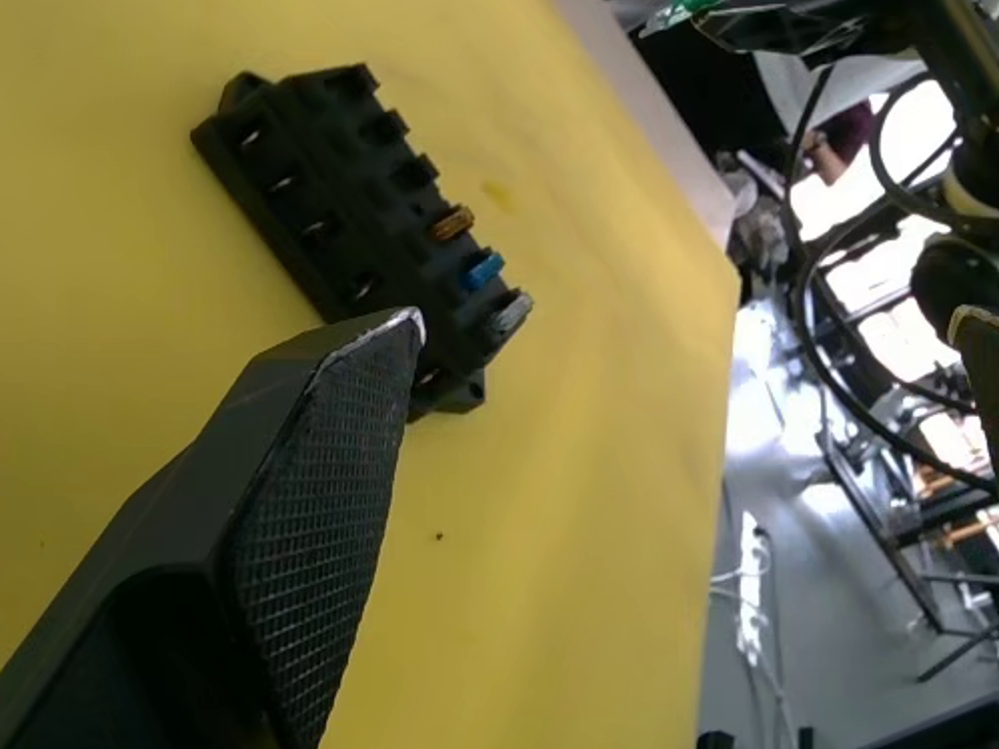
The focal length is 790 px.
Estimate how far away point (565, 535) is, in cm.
24.7
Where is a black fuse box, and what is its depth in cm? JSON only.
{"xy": [317, 163], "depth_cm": 20.1}
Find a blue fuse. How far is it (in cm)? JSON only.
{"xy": [477, 277], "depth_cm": 21.5}
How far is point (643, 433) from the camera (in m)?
0.334
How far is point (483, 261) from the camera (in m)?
0.221
